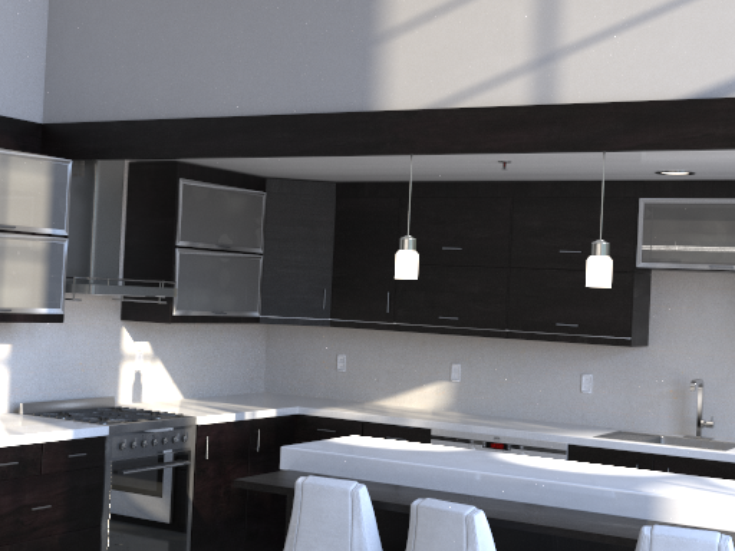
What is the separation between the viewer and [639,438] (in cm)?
699

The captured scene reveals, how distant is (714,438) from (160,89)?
140 inches

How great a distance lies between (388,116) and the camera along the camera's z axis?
5570mm

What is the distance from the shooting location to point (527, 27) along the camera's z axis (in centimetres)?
532

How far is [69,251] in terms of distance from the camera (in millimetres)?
6586

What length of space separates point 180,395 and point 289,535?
3394mm

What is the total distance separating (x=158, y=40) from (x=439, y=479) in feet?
8.90

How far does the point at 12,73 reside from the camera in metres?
6.34

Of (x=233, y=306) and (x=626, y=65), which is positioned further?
(x=233, y=306)

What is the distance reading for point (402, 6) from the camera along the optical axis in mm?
5587

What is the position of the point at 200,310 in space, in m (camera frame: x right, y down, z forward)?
(-0.96, 0.20, 7.29)

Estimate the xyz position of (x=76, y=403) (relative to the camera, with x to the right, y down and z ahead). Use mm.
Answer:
(-1560, 691, 6736)

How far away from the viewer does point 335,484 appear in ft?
14.5

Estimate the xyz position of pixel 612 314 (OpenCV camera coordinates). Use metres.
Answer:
(1.34, 0.22, 7.16)

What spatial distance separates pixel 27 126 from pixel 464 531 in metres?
3.53

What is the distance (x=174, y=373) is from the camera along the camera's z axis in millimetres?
7681

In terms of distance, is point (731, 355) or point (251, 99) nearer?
point (251, 99)

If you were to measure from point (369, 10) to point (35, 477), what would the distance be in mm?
2576

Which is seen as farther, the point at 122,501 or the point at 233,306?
the point at 233,306

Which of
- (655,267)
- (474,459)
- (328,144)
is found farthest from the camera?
(655,267)

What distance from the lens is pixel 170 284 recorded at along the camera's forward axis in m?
7.04

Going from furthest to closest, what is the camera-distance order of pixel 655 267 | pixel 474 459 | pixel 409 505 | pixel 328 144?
pixel 655 267, pixel 328 144, pixel 474 459, pixel 409 505

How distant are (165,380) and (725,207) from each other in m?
3.33
